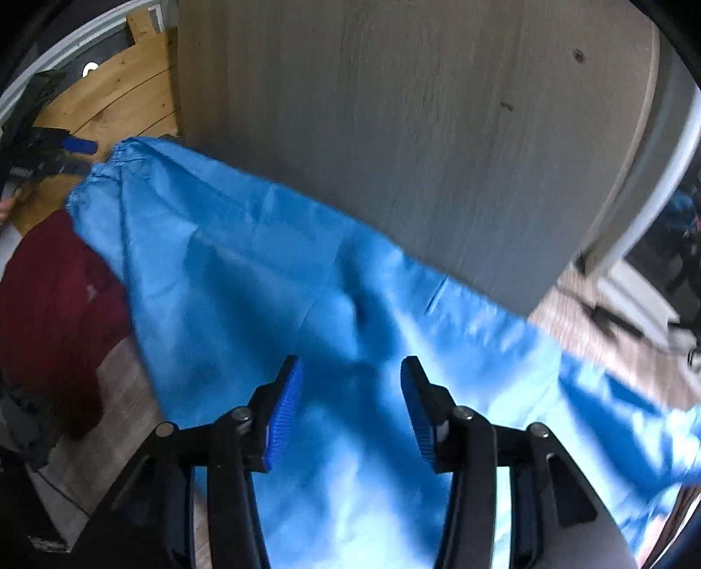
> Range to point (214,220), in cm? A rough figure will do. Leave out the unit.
22
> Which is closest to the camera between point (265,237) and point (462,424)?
point (462,424)
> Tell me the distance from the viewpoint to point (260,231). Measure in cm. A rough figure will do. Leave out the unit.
22
